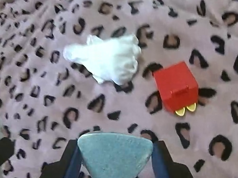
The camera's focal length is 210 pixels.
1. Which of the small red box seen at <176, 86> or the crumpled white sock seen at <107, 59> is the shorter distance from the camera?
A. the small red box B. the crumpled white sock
A
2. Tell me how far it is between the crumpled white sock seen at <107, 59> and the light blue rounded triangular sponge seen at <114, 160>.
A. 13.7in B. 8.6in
B
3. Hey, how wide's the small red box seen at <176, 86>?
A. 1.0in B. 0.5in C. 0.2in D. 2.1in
D
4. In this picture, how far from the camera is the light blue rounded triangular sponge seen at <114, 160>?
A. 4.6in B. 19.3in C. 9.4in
A
